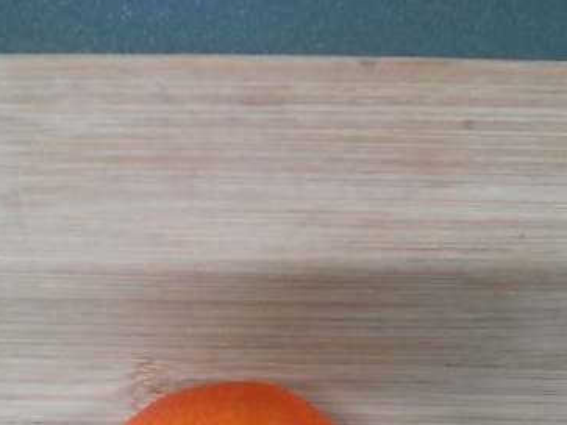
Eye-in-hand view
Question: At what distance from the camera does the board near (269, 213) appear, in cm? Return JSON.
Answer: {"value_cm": 14.5}

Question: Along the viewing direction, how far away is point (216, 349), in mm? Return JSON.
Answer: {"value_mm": 148}

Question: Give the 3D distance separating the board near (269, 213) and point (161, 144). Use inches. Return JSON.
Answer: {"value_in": 1.2}

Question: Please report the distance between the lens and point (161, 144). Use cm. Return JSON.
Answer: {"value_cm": 14.4}

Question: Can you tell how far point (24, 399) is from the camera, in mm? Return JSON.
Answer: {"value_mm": 150}

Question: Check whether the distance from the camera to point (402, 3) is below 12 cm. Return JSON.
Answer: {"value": false}

